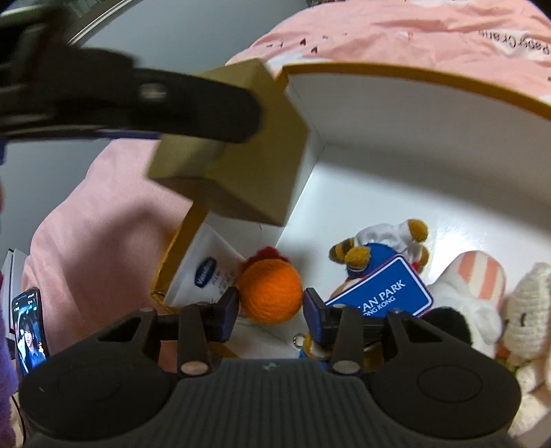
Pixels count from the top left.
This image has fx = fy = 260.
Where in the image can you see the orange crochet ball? <270, 293>
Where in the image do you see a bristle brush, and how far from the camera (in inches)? no bristle brush in view
